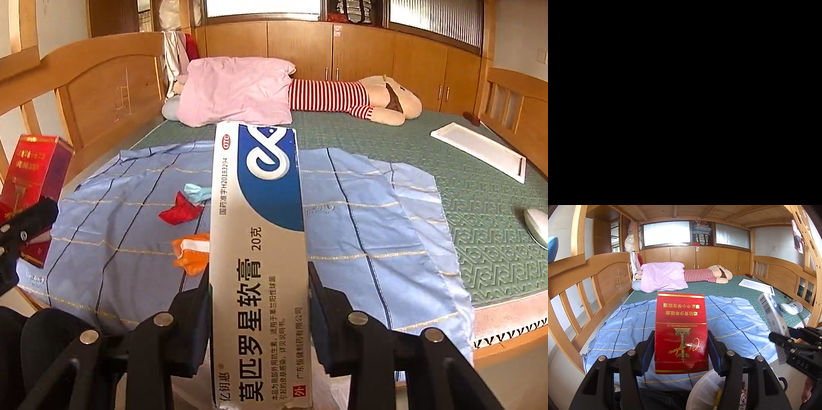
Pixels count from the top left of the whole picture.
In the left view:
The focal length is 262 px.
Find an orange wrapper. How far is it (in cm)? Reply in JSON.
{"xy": [192, 253], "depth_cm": 41.3}
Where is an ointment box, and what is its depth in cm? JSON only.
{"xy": [260, 267], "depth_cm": 10.9}
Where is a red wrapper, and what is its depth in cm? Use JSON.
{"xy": [181, 212], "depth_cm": 54.1}
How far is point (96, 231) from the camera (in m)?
0.515
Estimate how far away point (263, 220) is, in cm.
11.7
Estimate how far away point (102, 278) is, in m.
0.408
